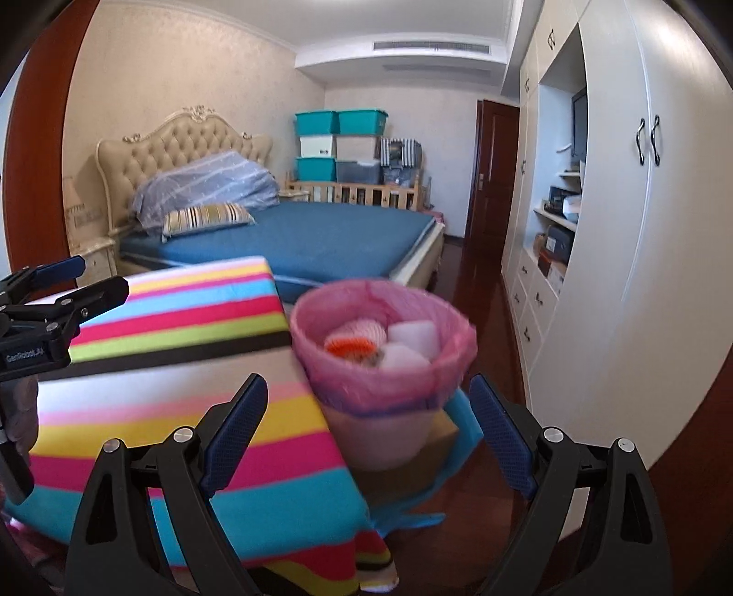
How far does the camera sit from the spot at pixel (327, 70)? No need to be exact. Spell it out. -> Two hundred ninety-five centimetres.
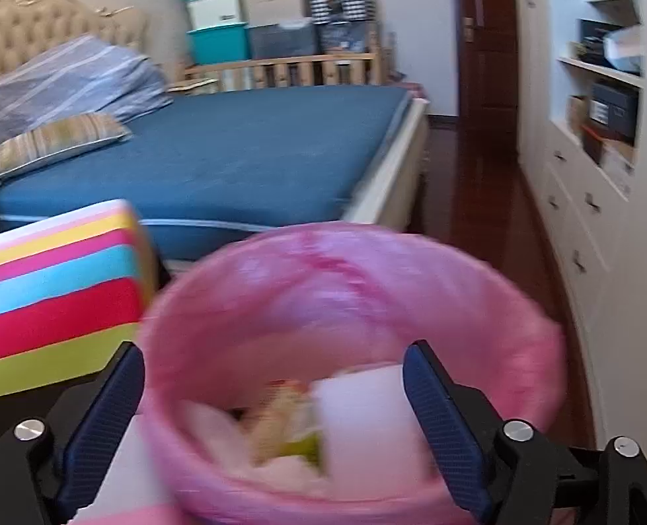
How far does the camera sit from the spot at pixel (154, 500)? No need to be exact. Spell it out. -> Sixteen centimetres.
